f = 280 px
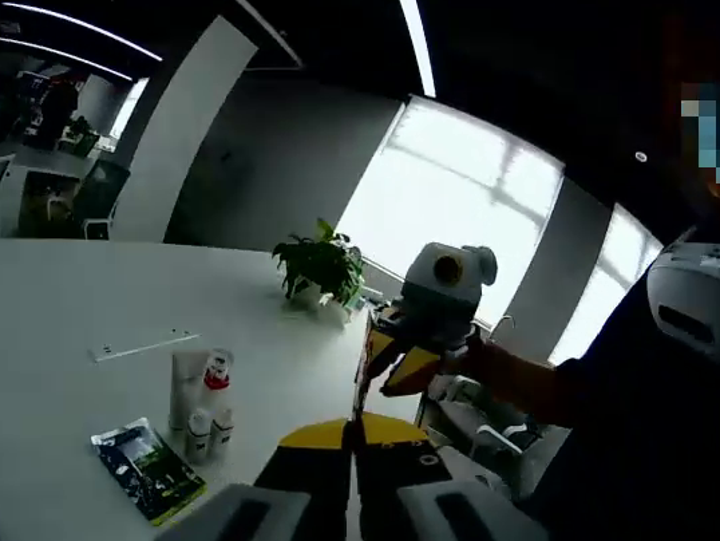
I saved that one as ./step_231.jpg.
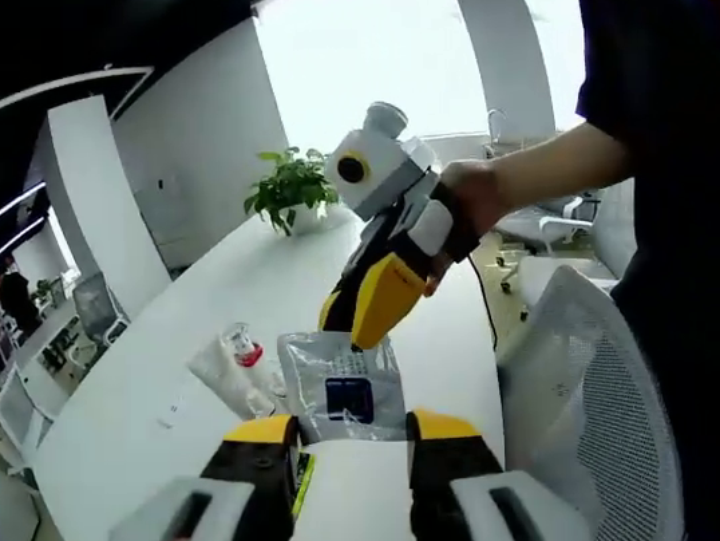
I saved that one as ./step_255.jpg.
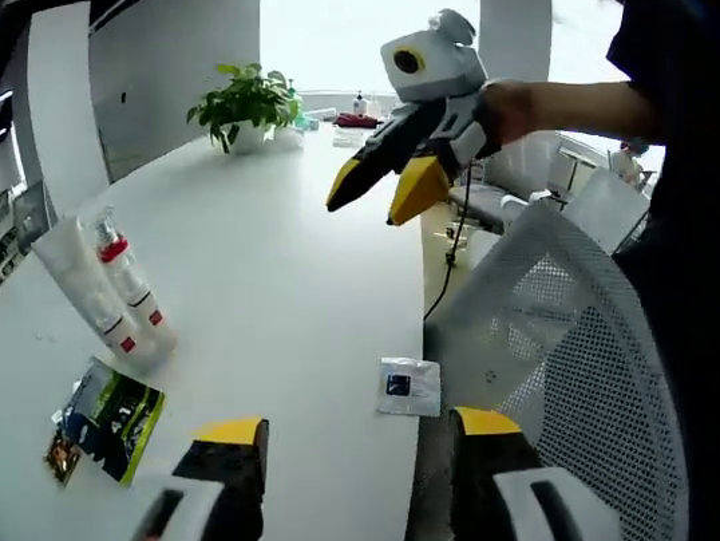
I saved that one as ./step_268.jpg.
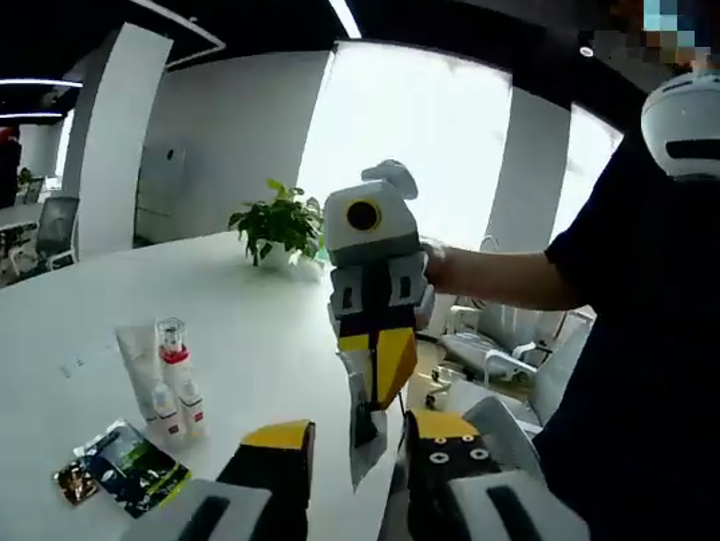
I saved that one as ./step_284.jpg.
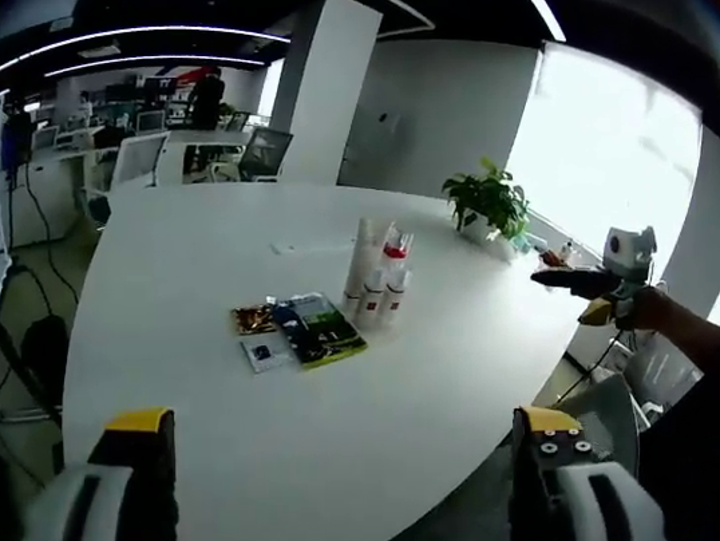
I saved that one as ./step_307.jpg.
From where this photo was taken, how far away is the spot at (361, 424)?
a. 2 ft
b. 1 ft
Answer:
b. 1 ft
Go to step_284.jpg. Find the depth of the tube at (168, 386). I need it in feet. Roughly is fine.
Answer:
1 ft
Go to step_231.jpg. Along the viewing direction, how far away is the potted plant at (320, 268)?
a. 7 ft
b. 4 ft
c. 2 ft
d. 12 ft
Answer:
b. 4 ft
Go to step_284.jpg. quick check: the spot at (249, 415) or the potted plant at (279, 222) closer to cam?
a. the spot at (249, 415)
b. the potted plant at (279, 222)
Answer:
a. the spot at (249, 415)
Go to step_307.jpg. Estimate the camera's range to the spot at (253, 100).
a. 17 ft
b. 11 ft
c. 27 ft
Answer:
a. 17 ft
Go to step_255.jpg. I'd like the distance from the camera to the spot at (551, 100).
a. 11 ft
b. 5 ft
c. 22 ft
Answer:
b. 5 ft
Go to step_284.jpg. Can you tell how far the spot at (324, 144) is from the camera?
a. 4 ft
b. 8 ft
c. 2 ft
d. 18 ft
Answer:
b. 8 ft
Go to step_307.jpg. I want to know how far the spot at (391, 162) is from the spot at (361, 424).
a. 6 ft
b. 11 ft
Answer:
b. 11 ft
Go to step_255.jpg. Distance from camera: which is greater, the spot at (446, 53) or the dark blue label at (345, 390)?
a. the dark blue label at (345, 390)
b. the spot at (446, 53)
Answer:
b. the spot at (446, 53)
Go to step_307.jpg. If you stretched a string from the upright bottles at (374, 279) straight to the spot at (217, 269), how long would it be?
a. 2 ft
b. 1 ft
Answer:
b. 1 ft
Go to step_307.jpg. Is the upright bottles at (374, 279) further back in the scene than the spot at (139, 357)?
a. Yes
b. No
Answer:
a. Yes
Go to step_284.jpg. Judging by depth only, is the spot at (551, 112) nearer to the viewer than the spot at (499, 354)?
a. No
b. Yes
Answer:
a. No
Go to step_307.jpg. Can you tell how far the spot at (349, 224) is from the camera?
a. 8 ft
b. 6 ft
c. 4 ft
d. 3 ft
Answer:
d. 3 ft
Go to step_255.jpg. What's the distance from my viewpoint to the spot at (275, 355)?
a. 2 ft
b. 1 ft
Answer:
a. 2 ft
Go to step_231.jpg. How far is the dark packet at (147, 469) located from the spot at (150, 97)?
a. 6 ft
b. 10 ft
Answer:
b. 10 ft
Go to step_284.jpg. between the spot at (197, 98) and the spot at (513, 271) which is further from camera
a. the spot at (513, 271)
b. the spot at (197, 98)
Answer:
b. the spot at (197, 98)
